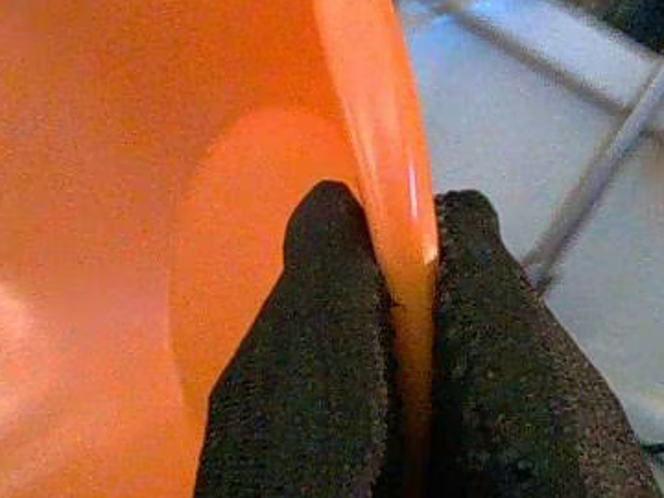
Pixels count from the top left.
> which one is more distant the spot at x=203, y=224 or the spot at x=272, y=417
spot at x=203, y=224
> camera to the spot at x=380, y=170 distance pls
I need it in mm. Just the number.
78
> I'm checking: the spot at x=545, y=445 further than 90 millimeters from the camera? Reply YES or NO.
NO
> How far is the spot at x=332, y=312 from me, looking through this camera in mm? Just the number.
69
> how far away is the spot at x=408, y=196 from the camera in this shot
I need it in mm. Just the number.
77
